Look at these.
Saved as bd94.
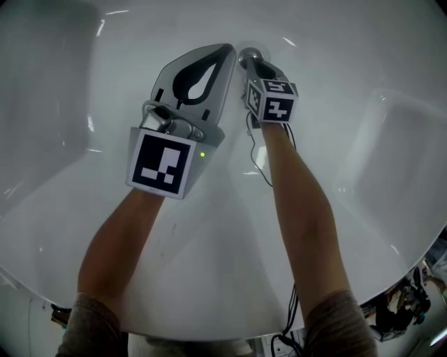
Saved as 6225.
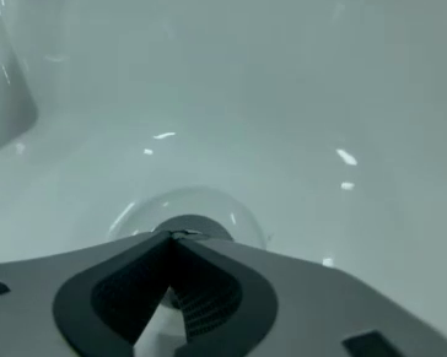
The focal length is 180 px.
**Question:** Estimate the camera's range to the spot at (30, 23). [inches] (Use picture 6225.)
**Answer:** 7.0 inches

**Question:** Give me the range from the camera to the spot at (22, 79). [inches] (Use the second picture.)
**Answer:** 10.1 inches

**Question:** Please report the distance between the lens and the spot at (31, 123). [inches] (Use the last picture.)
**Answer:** 11.7 inches

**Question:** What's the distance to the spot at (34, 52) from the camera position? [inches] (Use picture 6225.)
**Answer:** 8.8 inches

